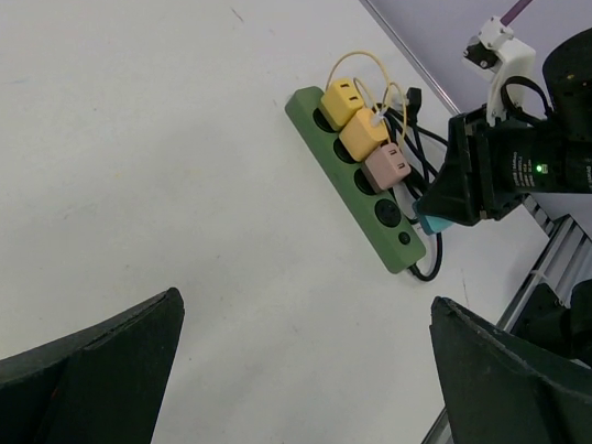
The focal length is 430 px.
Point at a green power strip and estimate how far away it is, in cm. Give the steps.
Pixel: (394, 239)
Endpoints: (297, 90), (411, 265)
Size in the image = sqrt((411 - 297)^2 + (265 - 90)^2) = 209 px
Actual size ≈ 24.7 cm
Depth = focal length * actual size / size in the image = 430 * 24.7 / 209 = 50.8 cm
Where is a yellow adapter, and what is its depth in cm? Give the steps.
Pixel: (342, 100)
Endpoints: (325, 117), (355, 87)
Size in the image = sqrt((355 - 325)^2 + (117 - 87)^2) = 42 px
Actual size ≈ 4.8 cm
Depth = focal length * actual size / size in the image = 430 * 4.8 / 42 = 49.1 cm
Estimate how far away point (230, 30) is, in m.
0.54
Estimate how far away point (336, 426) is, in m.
0.42
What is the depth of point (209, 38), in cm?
52.0
